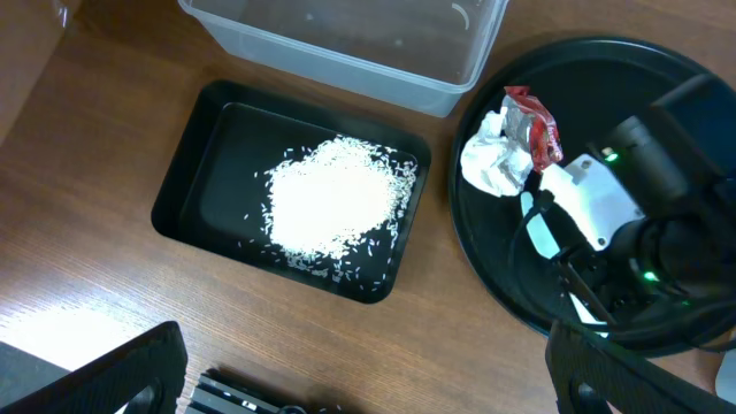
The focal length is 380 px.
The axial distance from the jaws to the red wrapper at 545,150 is 31.2 centimetres.
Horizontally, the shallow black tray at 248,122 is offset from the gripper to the left.
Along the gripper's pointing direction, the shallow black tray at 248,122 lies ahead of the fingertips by 37.8 centimetres.
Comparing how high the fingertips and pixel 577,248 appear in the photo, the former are lower.
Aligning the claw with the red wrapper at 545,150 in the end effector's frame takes 18.8 centimetres right and 4.7 centimetres down.
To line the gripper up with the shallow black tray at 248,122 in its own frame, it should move 14.5 centimetres left and 3.4 centimetres down.
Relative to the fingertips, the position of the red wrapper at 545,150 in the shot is higher.
